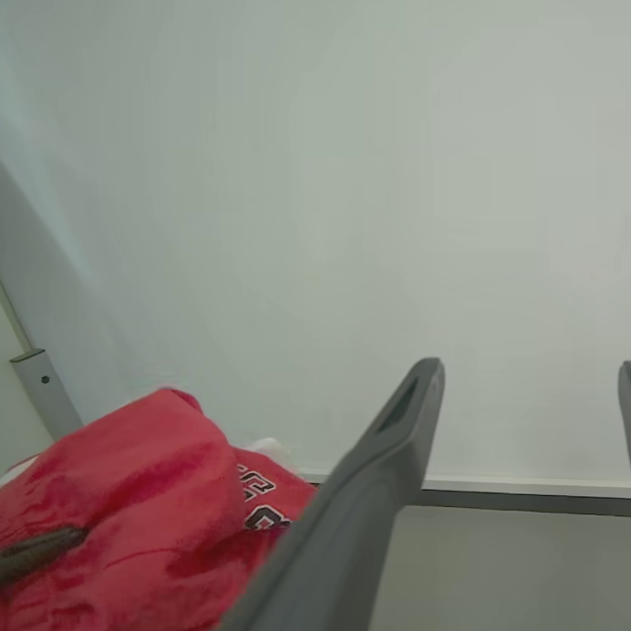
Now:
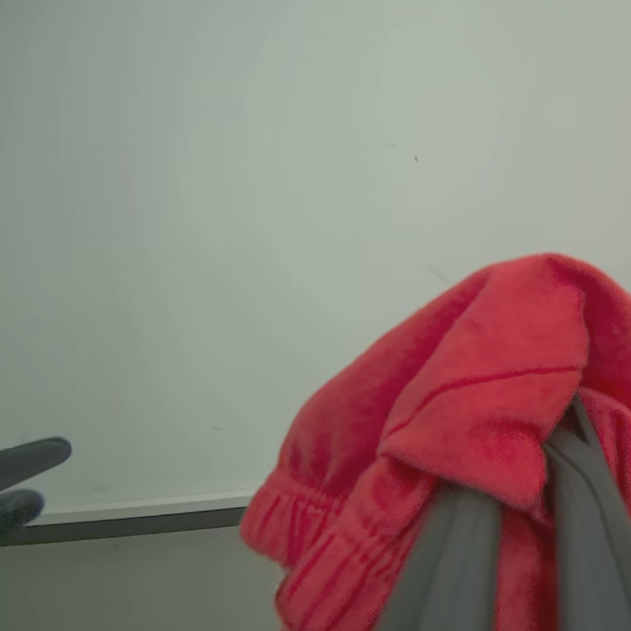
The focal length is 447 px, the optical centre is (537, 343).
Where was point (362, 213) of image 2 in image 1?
[628, 189]
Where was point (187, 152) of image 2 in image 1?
[465, 141]
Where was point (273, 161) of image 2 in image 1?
[542, 141]
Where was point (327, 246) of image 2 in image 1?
[589, 228]
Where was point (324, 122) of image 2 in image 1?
[596, 91]
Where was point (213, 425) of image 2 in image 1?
[471, 405]
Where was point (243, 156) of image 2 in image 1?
[515, 139]
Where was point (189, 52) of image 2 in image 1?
[470, 37]
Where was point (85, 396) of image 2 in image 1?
[371, 372]
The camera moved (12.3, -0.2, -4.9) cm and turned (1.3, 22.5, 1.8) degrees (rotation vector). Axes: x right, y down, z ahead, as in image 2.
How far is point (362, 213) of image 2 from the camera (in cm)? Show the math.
In image 1: (628, 189)
Lens distortion: small
Without the rotation = (628, 189) rotated by (-1.3, -22.5, -1.8) degrees = (445, 200)
Disparity in x = 445 - 362 = 83 px
Pixels from centre = 445 - 537 = -92 px
Depth = (focal length * move right - pixels from centre * move ahead) / disparity = (447 * 12.3 - (-92) * (-4.9)) / 83 = (5498.1 - 450.8) / 83 = 5047.3 / 83 = 60.8 cm
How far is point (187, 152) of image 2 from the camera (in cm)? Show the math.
In image 1: (465, 141)
Lens distortion: too large to triangulate
Estimated depth ≈ 53.7 cm
